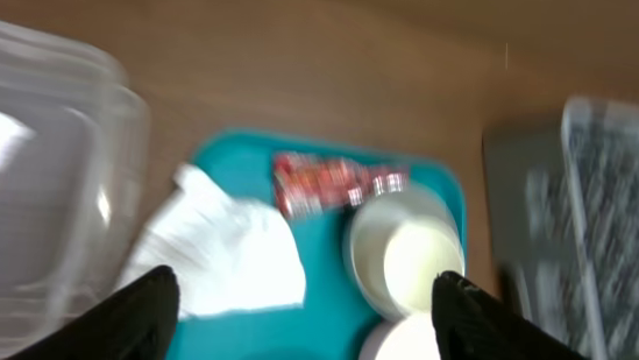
Does the white napkin at column 219, row 237 need to be pushed right or left to be horizontally centred in the photo?
Right.
Which horizontal direction does the white napkin at column 219, row 237 take toward the creased red-and-silver wrapper in this image, right or left?
Right.
Moving the gripper 40 cm ahead, are its fingertips carried past the creased red-and-silver wrapper?
Yes.
